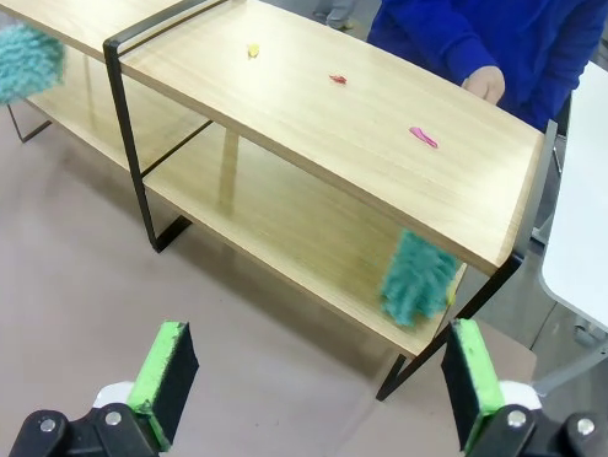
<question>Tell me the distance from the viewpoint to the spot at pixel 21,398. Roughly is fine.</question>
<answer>It's roughly 0.49 m from the lens.</answer>
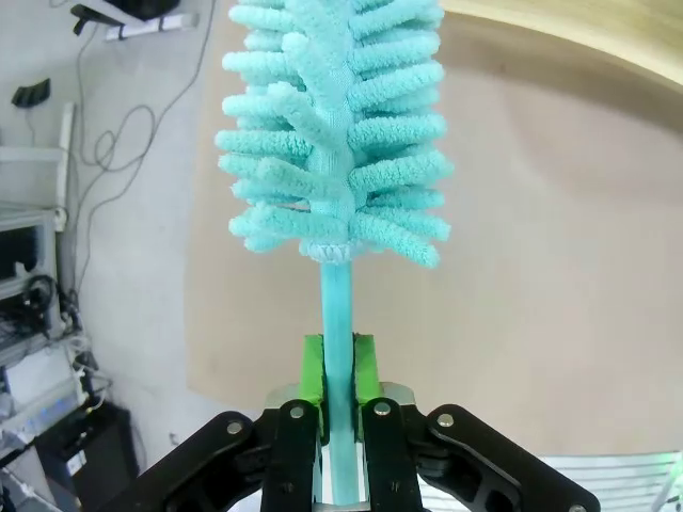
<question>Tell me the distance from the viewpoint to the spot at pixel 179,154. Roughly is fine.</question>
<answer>It's roughly 1.34 m from the lens.</answer>
